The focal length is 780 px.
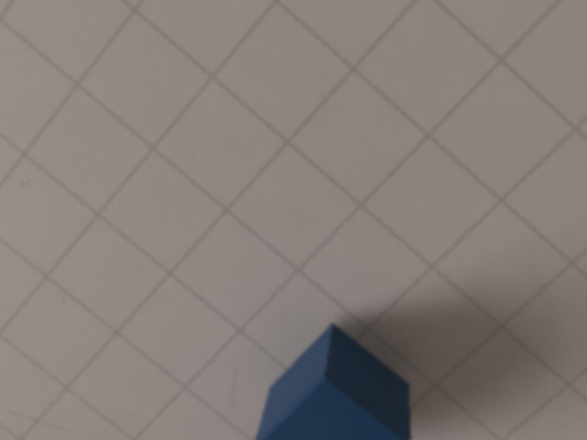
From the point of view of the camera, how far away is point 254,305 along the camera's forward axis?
0.890 ft

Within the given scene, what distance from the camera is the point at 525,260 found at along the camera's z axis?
25.4 cm

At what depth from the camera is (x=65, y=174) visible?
0.263 meters

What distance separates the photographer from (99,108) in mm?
254

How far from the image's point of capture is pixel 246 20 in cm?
23.8

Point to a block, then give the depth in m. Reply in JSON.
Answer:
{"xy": [336, 406], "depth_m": 0.241}
